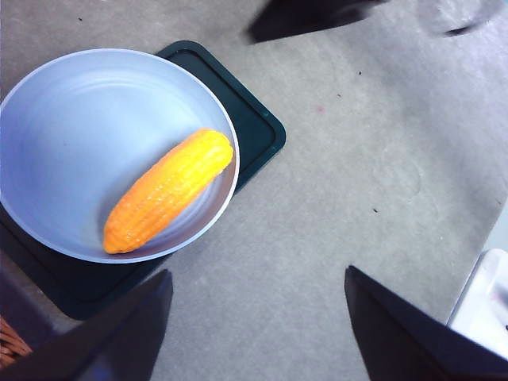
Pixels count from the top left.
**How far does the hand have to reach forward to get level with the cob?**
169 millimeters

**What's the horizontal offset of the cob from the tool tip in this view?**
75 millimeters left

